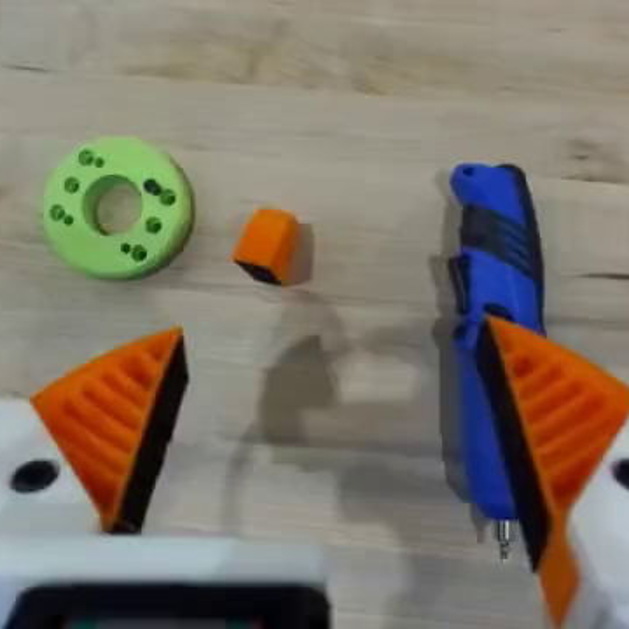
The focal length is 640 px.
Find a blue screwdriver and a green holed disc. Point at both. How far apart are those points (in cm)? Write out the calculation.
Blue screwdriver: at (497, 264), depth ~ 36.3 cm
Green holed disc: at (128, 254), depth ~ 39.3 cm
Difference across the image ~ 21.8 cm
Depth difference = 39.3 - 36.3 = 3.0 cm
Distance = sqrt(difference across the image**2 + depth difference**2) = sqrt(21.8**2 + 3.0**2) = 22.0 cm
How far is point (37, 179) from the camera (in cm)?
41.6
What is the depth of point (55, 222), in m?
0.39
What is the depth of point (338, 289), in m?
0.40
